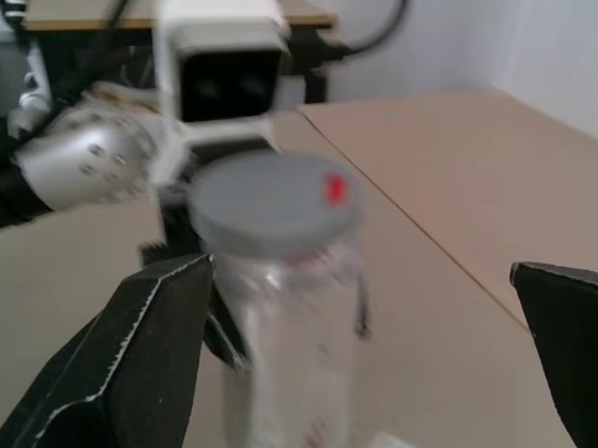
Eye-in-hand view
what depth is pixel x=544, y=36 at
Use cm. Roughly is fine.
74 centimetres.
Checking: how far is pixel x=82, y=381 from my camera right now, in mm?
60 millimetres.
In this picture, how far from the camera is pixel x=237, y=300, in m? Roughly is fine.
0.15 metres.
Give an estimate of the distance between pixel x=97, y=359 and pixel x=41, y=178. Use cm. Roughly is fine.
23 centimetres.
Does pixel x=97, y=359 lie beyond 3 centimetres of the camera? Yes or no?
Yes.
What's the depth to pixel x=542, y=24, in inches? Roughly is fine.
29 inches.
